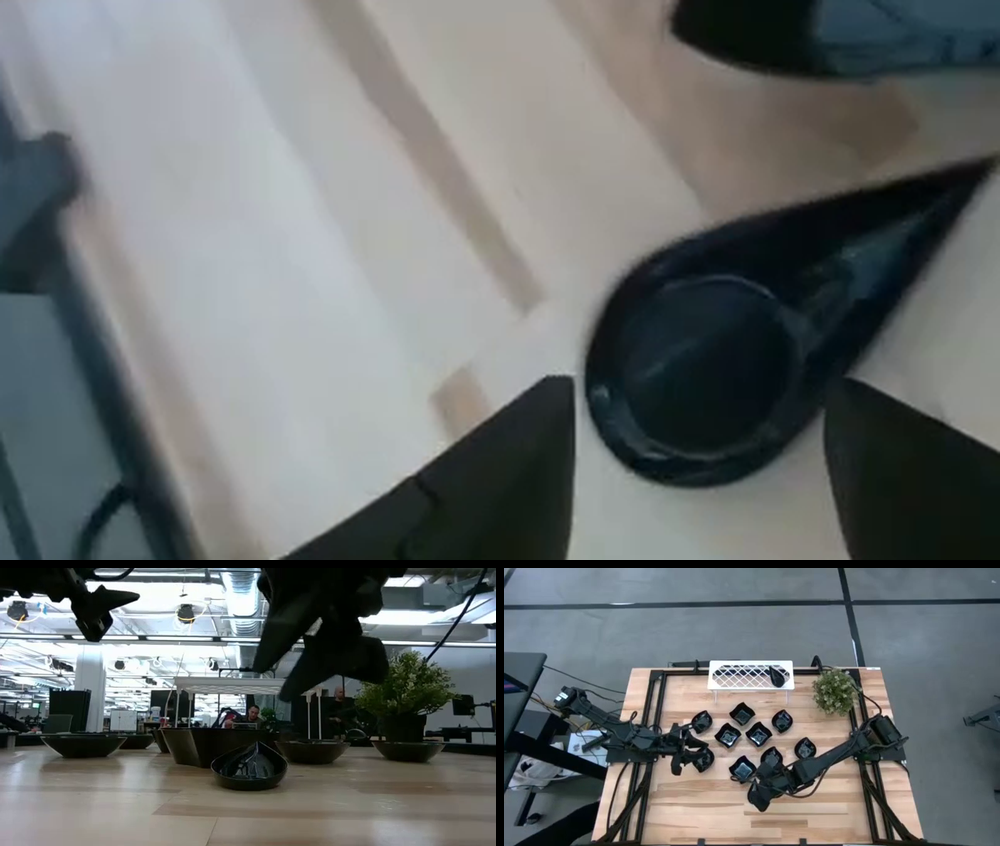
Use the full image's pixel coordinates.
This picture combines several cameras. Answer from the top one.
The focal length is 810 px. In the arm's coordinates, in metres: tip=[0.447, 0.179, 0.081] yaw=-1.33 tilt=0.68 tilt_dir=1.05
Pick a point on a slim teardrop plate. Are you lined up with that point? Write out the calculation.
Slim teardrop plate: pixel (749, 329)
Spot straight below the gripper: (817, 392)
Error right in the picture ≈ -0.011 m
Error up in the picture ≈ 0.012 m
Picture right, in the arm's axes = (cos(yaw), sin(yaw)) = (cos(-1.33), sin(-1.33)) = (0.238, -0.971)
Picture up, in the arm's axes = (-sin(yaw), cos(yaw)) = (0.971, 0.238)
Move = error right × picture right + error up × picture up = -0.011 × (0.238, -0.971) + 0.012 × (0.971, 0.238) = (0.009, 0.014) m
Target = tip + move = (0.447, 0.179) + (0.009, 0.014) = (0.456, 0.193) m
Length of the move = √(0.009² + 0.014²) = 0.017 m
Lined up (within 0.02 m)? 0.017 < 0.02, so yes
